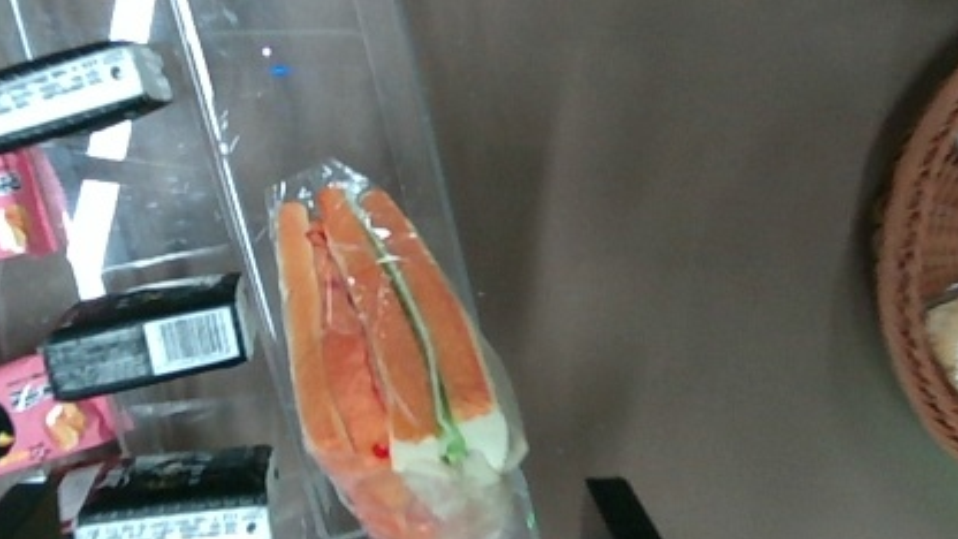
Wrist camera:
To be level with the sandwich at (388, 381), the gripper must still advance 7.8 cm.
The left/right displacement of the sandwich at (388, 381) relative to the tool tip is 1.0 cm to the right.
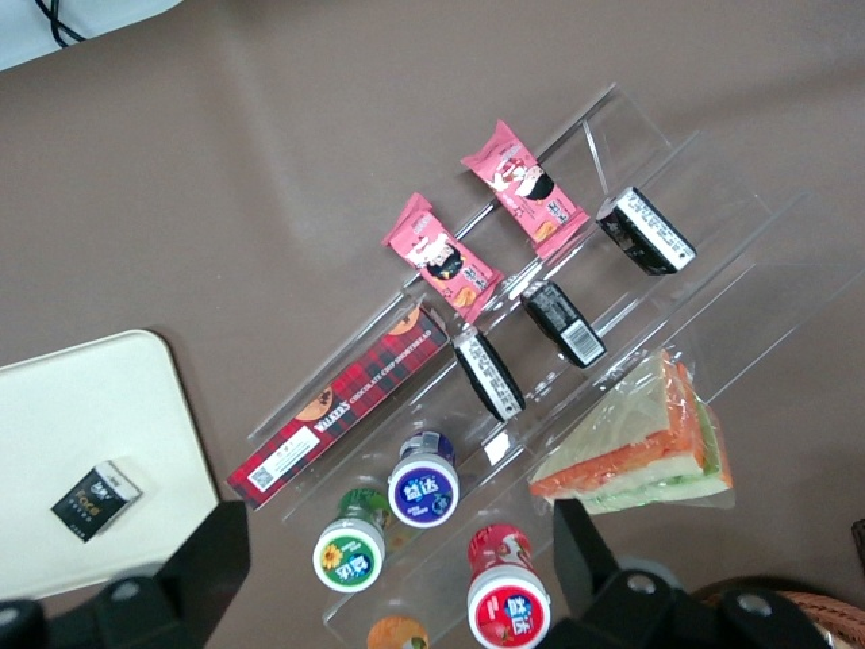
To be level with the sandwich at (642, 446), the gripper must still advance 16.7 cm.
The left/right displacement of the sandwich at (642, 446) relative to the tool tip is 13.7 cm to the right.
